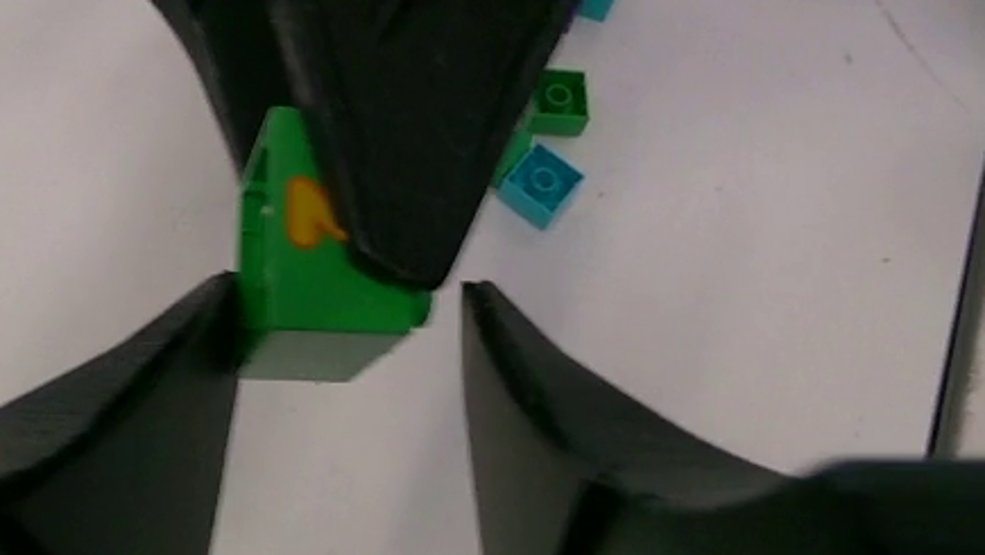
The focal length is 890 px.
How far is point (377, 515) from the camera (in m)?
0.400
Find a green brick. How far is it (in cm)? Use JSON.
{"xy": [560, 100], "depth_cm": 49.0}
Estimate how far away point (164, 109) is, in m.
0.488
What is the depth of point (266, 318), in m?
0.115
